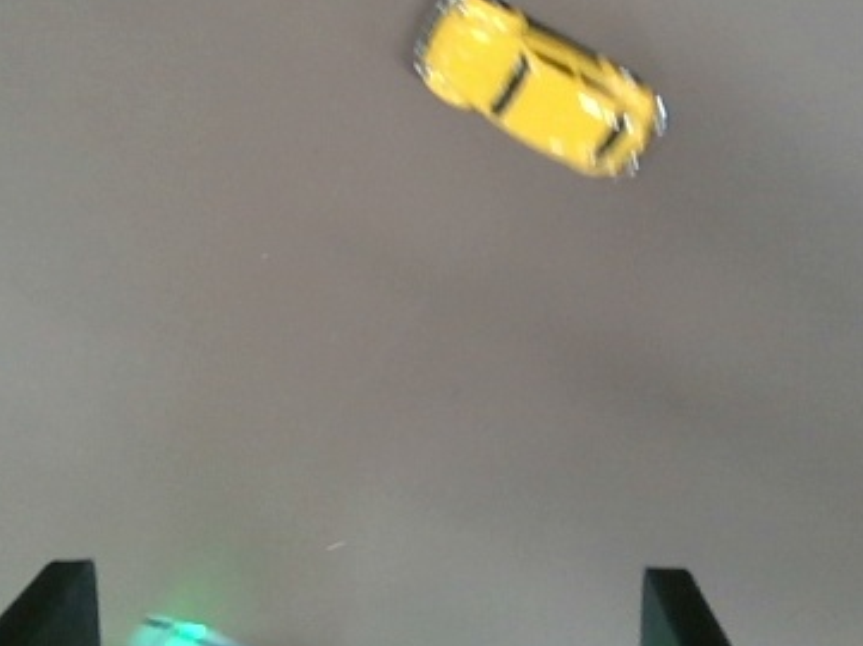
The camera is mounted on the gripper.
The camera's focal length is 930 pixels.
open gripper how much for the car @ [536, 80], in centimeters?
about 4.8 centimeters
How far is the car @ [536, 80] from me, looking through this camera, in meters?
about 0.384 meters
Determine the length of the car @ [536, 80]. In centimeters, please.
about 11.2 centimeters
